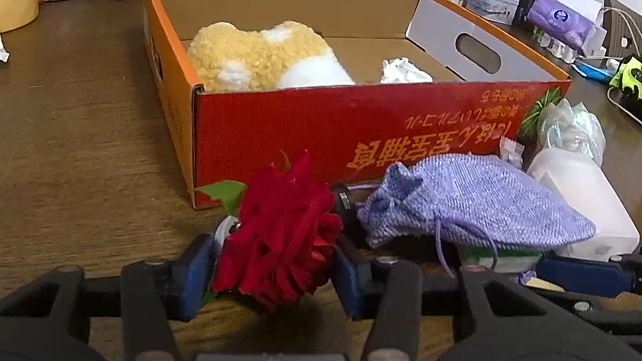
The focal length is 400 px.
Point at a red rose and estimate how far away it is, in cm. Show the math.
Pixel: (283, 242)
Edges: (239, 216), (334, 246)
Apparent size = sqrt((334 - 239)^2 + (246 - 216)^2) = 100 px
Real size: about 3.4 cm
Distance from the camera = focal length * real size / apparent size = 400 * 3.4 / 100 = 13.6 cm
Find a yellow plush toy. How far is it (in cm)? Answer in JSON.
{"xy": [264, 57], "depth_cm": 25.2}
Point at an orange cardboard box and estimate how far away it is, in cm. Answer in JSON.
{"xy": [382, 130], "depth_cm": 21.4}
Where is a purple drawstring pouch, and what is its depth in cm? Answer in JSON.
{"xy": [473, 205], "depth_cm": 17.2}
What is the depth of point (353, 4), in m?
0.425
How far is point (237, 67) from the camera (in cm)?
24.8
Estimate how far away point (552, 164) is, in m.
0.224
